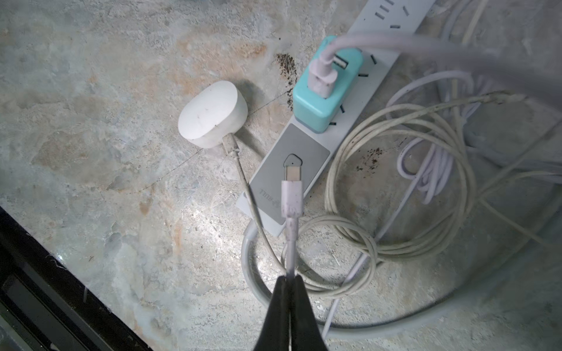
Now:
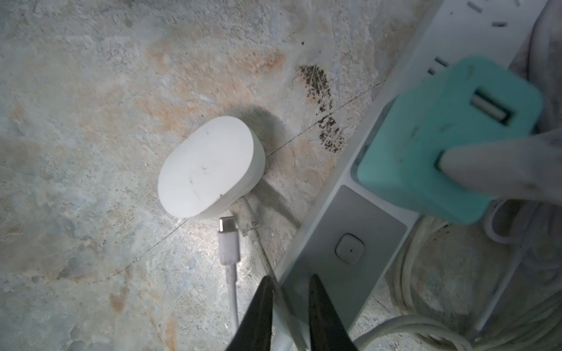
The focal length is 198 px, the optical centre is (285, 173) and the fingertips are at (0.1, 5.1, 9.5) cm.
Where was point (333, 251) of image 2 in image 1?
[282, 164]
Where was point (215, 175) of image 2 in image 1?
[213, 113]
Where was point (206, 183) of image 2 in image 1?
[207, 118]
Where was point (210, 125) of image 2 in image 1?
[212, 86]
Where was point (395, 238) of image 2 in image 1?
[322, 159]
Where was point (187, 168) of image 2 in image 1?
[196, 110]
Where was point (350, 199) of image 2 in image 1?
[294, 132]
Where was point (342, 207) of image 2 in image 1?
[289, 138]
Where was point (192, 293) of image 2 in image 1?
[194, 205]
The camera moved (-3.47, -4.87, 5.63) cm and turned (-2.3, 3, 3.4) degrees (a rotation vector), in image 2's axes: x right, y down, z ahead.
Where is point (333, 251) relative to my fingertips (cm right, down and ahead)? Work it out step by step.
In image 1: (282, 164)
Lens distortion: small
Corrected for the turn = (282, 164) rotated by (2.3, -3, -3.4) degrees = (271, 156)
Shift in y = 156 - 251 = -95 px
Pixels from centre = 156 - 173 = -17 px
Depth = (focal length * move down - pixels from centre * move ahead) / shift = (198 * (-4.87) - (-17) * 5.63) / (-95) = (-964.26 - (-95.71)) / (-95) = -868.55 / (-95) = 9.1 cm
Right of the camera: about 2.2 cm
Down from the camera: about 3.4 cm
From the fingertips = (right, down, depth) - fingertips = (2.2, 3.4, 9.1) - (0.1, 5.1, 9.5) = (2.1, -1.7, -0.4) cm
Between the fingers? maybe
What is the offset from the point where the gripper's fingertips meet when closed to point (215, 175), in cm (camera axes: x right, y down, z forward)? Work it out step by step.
In image 1: (213, 113)
Lens distortion: small, but non-square pixels can throw off triangulation
Depth: about 9.8 cm
Right of the camera = (x - centre x) * depth / focal length = (215 - 285) * 9.8 / 198 = -3.5 cm
Down from the camera = (y - centre y) * depth / focal length = (175 - 173) * 9.8 / 198 = 0.1 cm
From the fingertips = (right, down, depth) - fingertips = (-3.5, 0.1, 9.8) - (0.1, 5.1, 9.5) = (-3.6, -5.0, 0.3) cm
Between the fingers? no
